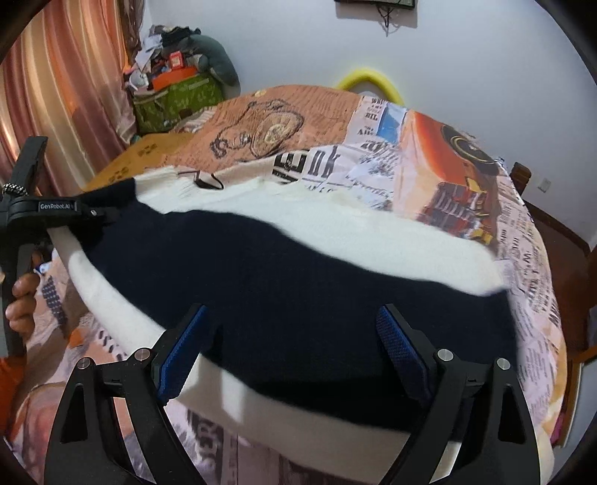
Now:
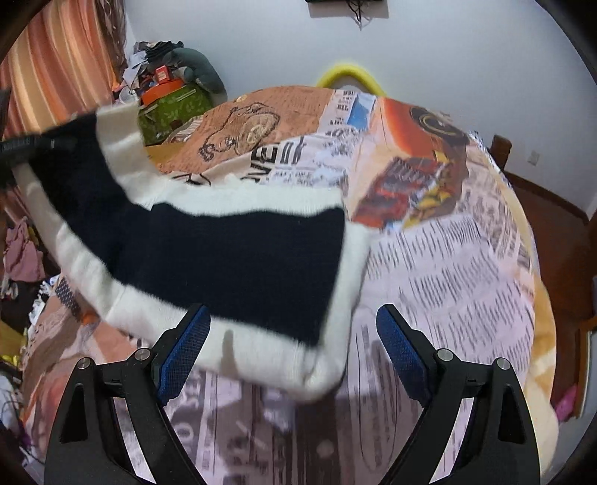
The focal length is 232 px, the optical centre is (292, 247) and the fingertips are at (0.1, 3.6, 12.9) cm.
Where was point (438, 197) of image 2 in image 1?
[483, 239]
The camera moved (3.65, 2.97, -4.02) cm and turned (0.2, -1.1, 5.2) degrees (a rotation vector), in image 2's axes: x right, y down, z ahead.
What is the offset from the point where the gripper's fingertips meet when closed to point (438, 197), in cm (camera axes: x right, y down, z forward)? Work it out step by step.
Same point in image 1: (483, 239)
Lens distortion: too large to triangulate
Estimated depth ≈ 21.2 cm
Right of the camera ≈ 16.1 cm
Down from the camera ≈ -5.5 cm
Offset = (right, down, depth) − fingertips = (16.1, -5.5, 21.2) − (0.1, 3.6, 12.9) = (16.0, -9.1, 8.3) cm
Between the fingers? no
